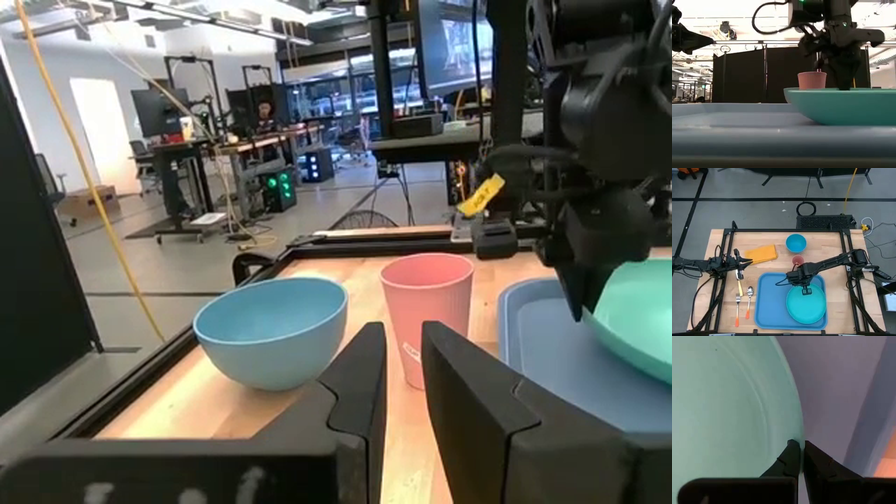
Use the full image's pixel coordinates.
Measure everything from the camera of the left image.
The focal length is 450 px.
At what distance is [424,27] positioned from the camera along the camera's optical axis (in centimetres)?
126.6

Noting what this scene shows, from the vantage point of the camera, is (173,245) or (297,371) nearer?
(297,371)

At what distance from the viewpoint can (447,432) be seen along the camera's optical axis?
0.083 m

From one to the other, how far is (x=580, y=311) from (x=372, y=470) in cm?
41.0

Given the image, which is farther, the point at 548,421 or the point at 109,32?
the point at 109,32

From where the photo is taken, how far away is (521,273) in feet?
2.110

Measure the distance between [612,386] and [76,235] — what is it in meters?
5.907

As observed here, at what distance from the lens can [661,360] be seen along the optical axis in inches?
13.16

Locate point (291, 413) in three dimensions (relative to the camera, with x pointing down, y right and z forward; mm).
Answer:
(23, -6, 64)

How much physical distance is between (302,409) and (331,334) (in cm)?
36.7

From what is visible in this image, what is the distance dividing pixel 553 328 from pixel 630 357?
0.370ft

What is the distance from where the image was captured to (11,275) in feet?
7.547

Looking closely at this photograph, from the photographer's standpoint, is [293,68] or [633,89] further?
[293,68]

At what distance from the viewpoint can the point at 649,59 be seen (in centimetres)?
26.2

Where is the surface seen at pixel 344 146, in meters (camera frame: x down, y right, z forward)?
(-1.275, 0.115, 5.495)

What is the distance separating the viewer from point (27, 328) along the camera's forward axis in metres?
2.379

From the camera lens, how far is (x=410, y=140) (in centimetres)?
130.6
